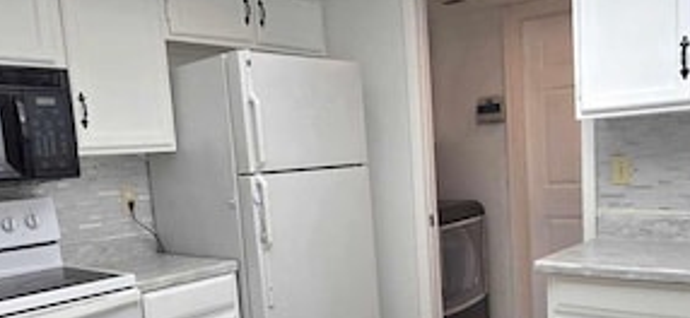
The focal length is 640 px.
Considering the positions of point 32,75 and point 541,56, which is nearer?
point 32,75

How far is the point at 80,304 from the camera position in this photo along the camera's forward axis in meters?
2.02

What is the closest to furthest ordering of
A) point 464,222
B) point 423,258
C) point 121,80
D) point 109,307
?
point 109,307 < point 121,80 < point 423,258 < point 464,222

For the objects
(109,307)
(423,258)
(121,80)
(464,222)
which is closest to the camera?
(109,307)

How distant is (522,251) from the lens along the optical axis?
3.78 m

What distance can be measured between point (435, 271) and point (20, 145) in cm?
181

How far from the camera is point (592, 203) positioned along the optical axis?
2.42 metres

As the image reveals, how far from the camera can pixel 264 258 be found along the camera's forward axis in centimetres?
248

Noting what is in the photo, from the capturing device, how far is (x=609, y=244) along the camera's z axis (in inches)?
87.5

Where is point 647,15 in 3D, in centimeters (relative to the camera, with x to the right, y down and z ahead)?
(96, -45, 204)

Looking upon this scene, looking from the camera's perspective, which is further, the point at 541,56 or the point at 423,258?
the point at 541,56

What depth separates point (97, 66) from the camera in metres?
2.45

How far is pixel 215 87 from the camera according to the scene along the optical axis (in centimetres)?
254

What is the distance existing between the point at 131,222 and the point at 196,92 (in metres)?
0.66

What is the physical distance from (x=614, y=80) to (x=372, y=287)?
4.61 ft

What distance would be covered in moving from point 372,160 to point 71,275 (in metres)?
1.48

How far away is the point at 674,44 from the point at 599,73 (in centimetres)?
24

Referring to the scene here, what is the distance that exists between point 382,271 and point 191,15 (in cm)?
146

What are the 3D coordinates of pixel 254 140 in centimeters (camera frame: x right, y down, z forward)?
(-34, -6, 248)

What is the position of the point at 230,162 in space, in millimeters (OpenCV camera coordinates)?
(-441, 23, 2509)

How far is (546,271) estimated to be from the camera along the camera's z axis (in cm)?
194

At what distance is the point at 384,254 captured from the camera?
313 centimetres
